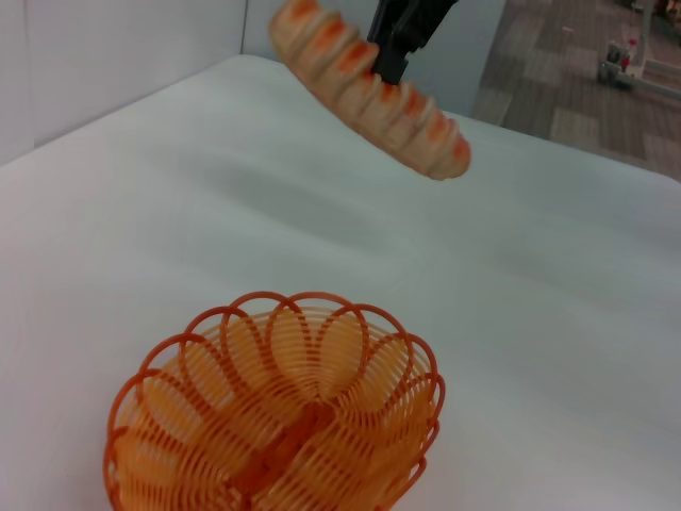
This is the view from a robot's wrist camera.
Q: Less than 200 millimetres from the camera: is that where point [311, 244] is? (yes/no)
A: no
Q: Point [77, 187] or point [596, 78]: which one is farther away from the camera? Tell me briefly.
A: My answer is point [596, 78].
Q: Is point [519, 38] further back in the scene than point [294, 151]? (yes/no)
A: yes
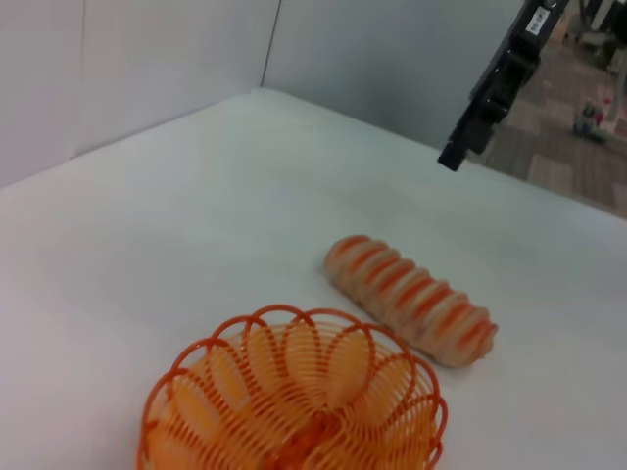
Q: Less than 800 millimetres from the camera: is that where point [382, 424] is? (yes/no)
A: yes
Q: Point [221, 164] or point [550, 85]: which one is farther away from the camera? Tell me briefly.
A: My answer is point [550, 85].
Q: Is point [356, 315] further back in the scene than point [584, 321]? (yes/no)
A: no
